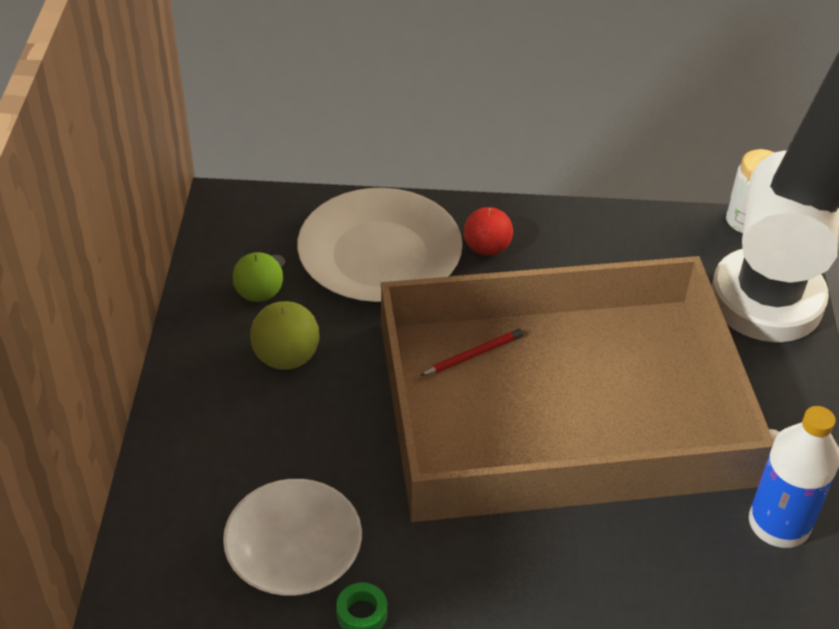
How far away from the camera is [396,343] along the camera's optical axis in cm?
151.4

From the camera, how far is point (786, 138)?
10.570 feet

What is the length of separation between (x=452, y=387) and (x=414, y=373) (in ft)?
0.166

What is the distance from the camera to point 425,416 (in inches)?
60.33

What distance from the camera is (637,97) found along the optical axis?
3.323 metres

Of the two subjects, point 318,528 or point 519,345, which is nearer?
point 318,528

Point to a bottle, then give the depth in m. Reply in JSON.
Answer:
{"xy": [795, 480], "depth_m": 1.336}

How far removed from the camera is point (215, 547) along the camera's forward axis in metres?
1.407

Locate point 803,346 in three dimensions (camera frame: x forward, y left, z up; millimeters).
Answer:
(1624, -479, -40)

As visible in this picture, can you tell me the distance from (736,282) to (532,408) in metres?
0.326

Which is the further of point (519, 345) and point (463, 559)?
point (519, 345)

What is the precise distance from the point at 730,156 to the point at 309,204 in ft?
5.480

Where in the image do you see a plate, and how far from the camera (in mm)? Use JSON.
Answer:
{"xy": [378, 241], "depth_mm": 1735}

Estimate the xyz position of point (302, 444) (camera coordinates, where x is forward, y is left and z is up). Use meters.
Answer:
(1.505, 0.135, -0.150)

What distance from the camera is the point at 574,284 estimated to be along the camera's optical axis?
1618 millimetres

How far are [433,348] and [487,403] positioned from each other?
0.353 feet

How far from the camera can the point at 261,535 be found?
1.412m

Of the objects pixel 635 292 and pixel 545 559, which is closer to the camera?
pixel 545 559

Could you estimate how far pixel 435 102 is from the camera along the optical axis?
10.805 feet
